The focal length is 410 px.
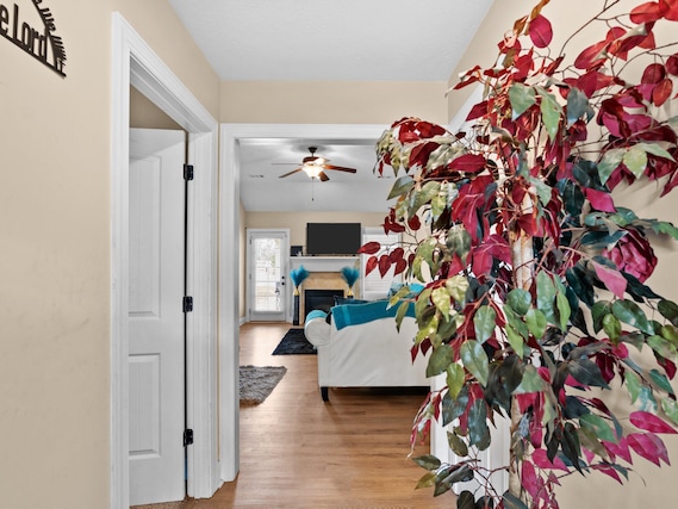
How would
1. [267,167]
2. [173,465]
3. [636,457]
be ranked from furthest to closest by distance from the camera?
[267,167] > [173,465] > [636,457]

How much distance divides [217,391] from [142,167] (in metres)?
1.38

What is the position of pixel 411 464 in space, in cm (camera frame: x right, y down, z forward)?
(48, 139, 272)

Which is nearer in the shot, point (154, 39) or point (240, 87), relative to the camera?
point (154, 39)

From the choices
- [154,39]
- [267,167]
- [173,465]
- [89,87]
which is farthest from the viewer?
[267,167]

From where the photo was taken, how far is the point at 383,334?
383 cm

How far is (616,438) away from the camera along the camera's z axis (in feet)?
2.22

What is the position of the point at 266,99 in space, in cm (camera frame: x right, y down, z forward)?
(-45, -97, 259)

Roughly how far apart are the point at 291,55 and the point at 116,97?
1165 mm

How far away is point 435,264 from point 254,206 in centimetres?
802

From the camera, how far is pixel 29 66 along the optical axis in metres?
1.02

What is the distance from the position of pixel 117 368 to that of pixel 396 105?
2101mm

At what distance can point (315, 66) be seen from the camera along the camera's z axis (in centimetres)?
241

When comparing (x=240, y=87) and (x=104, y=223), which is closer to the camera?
(x=104, y=223)

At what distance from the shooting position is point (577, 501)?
1230 mm

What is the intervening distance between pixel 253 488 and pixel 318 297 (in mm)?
6052

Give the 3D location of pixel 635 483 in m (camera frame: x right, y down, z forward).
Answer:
(0.73, 0.57, 1.00)

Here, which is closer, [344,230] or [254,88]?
[254,88]

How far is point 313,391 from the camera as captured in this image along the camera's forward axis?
4.18m

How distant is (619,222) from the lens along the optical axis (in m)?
0.74

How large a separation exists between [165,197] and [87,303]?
1.21 m

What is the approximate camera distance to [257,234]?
879cm

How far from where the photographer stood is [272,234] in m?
8.79
